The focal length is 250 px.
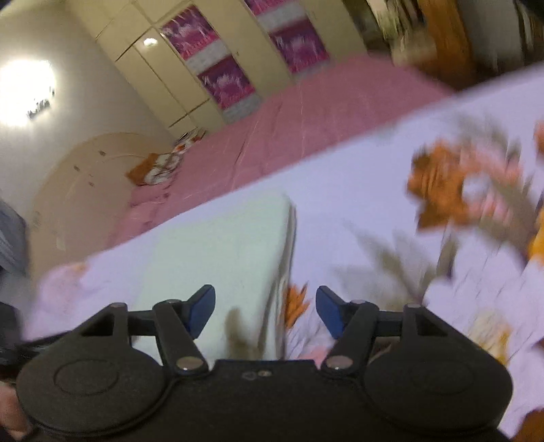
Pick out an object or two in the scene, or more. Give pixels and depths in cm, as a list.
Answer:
- wardrobe [218, 58]: 188.1 cm

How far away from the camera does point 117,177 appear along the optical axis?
63.60 inches

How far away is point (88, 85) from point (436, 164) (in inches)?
97.53

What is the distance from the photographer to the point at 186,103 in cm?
219.2

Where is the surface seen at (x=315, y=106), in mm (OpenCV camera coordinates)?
(233, -625, 1131)

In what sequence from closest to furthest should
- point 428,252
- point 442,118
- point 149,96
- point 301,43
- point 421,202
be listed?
point 428,252 < point 421,202 < point 442,118 < point 301,43 < point 149,96

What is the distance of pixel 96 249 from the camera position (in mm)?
1320

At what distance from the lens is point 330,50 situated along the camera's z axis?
5.888ft

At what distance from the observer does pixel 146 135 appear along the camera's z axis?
2.014 m

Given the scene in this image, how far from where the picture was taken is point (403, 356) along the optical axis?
0.180 feet

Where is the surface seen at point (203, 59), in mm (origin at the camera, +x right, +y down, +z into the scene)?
(-585, -1590, 1884)

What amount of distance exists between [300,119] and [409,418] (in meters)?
1.232

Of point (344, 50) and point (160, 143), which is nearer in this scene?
point (344, 50)

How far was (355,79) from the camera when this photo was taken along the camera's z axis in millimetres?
1129

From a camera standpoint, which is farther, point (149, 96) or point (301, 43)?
point (149, 96)

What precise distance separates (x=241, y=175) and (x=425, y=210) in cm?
92.9

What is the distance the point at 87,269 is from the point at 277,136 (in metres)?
0.945

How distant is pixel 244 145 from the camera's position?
127.5cm
